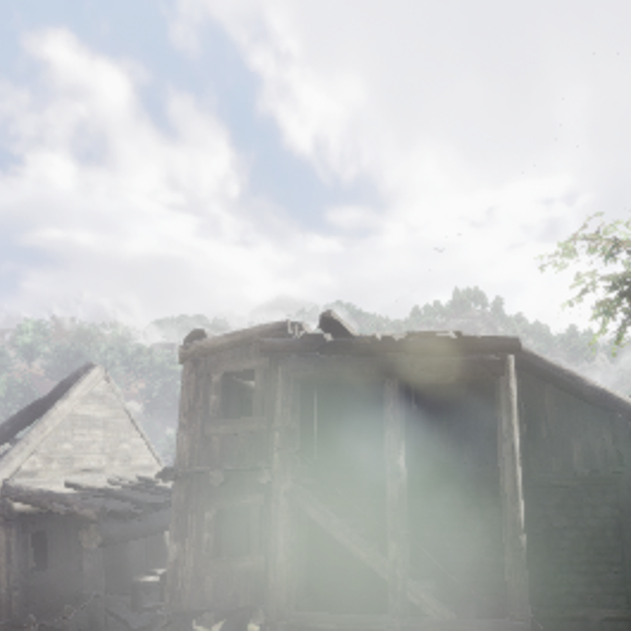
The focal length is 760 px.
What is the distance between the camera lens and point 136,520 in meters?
19.1

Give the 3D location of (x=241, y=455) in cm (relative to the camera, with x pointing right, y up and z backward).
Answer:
(-146, -303, -1585)

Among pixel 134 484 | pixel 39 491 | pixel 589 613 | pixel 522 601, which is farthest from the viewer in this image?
pixel 134 484

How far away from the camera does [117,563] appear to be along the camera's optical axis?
71.3 ft

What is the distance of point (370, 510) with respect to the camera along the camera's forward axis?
665 inches

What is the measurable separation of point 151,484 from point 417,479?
28.7 feet

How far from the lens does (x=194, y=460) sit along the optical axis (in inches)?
630

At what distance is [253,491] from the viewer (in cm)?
1558

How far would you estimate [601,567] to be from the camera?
50.4ft

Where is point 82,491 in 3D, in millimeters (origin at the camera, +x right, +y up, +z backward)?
(-5656, -4522, -19325)

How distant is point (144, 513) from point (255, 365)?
19.6 feet

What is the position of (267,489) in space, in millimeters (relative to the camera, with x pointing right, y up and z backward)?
(-915, -3674, -15545)

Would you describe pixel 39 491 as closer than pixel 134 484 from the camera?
Yes

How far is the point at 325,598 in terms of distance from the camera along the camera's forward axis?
54.3 ft

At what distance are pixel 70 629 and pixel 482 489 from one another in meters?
9.05

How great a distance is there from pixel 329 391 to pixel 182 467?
3.83 metres

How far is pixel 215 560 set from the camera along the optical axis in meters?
15.2

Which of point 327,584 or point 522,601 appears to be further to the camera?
point 327,584

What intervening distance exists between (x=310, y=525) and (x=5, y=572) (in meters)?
6.78

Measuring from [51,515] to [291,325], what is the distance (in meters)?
8.33

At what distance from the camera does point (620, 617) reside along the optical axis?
14934 mm

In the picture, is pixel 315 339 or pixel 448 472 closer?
pixel 315 339

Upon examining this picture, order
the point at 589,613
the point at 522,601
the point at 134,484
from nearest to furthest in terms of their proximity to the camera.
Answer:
the point at 522,601 < the point at 589,613 < the point at 134,484
